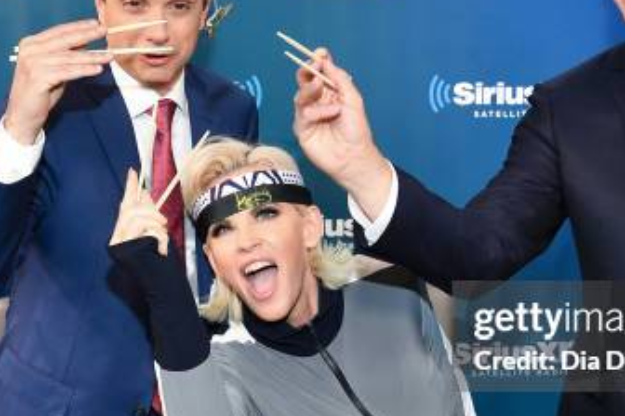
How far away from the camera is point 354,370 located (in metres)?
2.26

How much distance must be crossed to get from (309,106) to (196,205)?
1.89 feet

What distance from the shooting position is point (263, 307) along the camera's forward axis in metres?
2.25

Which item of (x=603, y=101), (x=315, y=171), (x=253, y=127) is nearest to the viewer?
(x=603, y=101)

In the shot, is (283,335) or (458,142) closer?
(283,335)

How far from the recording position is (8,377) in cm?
228

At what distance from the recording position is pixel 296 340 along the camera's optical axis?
227 cm

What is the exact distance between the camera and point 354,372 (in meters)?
2.26

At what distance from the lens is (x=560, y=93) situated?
84.4 inches

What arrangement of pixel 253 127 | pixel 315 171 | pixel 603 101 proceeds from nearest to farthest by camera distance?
pixel 603 101 < pixel 253 127 < pixel 315 171

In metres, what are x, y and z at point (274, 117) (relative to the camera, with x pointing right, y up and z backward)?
(-0.11, 0.26, -3.61)

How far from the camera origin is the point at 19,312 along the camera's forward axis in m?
2.32

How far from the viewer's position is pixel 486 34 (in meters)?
3.60

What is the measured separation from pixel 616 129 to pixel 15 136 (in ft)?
3.32

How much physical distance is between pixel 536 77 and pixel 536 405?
100 cm

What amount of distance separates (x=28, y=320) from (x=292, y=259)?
1.63 feet

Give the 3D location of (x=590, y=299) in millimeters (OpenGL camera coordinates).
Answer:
(483, -160, -2131)

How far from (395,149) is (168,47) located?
1.43 m

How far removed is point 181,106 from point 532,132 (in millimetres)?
709

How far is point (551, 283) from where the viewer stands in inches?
148

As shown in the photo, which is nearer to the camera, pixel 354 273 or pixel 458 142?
pixel 354 273

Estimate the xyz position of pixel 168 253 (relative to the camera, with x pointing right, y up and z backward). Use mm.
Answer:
(-238, -75, -2047)

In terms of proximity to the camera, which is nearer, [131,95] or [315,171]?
[131,95]
